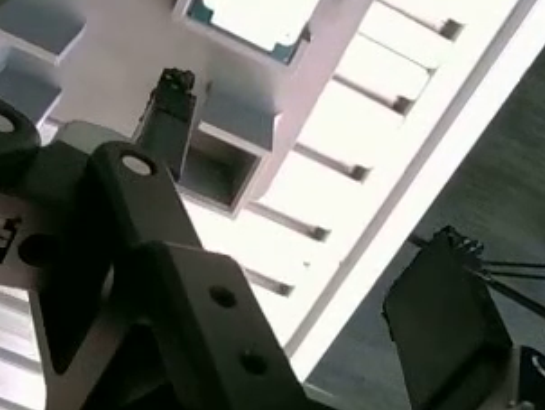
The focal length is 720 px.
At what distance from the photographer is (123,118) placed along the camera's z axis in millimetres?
338

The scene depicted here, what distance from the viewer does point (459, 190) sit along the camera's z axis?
1.324 metres

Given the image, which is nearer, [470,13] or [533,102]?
[470,13]

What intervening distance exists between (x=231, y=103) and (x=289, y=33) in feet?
0.141

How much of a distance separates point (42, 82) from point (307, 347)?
0.668 ft

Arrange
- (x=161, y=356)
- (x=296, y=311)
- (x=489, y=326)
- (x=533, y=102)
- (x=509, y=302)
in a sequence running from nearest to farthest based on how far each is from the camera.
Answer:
(x=161, y=356) < (x=489, y=326) < (x=296, y=311) < (x=533, y=102) < (x=509, y=302)

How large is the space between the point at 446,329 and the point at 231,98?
208 mm

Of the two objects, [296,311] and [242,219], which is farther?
[296,311]

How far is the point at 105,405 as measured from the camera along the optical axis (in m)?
0.093

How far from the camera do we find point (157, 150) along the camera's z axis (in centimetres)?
12.6

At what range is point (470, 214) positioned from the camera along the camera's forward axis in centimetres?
135.1

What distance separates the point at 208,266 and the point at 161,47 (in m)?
0.247

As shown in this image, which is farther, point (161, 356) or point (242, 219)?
point (242, 219)

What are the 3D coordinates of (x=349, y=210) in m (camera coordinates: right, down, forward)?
(0.039, 0.003, 0.367)

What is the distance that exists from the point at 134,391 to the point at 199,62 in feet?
0.816

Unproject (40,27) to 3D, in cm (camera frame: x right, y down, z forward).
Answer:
(-9.6, -7.3, 29.6)

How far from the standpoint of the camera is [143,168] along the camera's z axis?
0.367 feet

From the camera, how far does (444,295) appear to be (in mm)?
146

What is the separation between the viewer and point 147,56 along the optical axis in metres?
0.323

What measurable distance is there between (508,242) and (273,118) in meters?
1.145

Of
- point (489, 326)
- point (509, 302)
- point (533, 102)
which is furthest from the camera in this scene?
point (509, 302)

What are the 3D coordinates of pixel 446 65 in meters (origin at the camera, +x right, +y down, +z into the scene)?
(0.079, -0.063, 0.329)

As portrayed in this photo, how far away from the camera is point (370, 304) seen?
4.836ft
